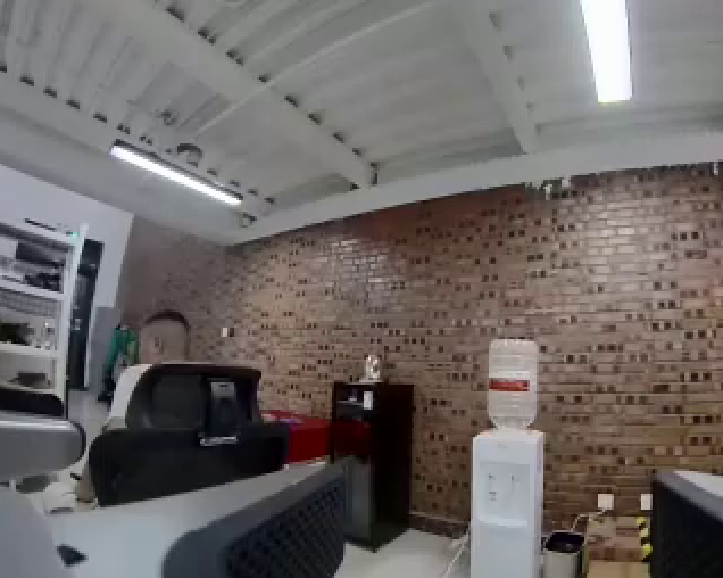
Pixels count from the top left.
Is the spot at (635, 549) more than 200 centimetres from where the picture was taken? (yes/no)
no
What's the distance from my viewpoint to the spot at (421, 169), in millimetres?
2914 millimetres
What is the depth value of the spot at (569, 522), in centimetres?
153.9 centimetres
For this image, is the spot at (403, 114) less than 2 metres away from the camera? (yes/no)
no
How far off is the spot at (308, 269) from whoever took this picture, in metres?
3.486 metres
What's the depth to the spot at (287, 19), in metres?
1.765 metres
